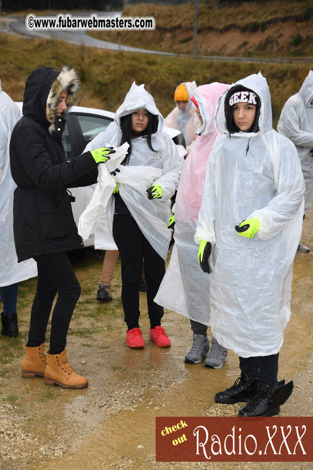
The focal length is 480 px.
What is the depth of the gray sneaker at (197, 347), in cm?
318.9
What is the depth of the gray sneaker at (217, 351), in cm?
310.5
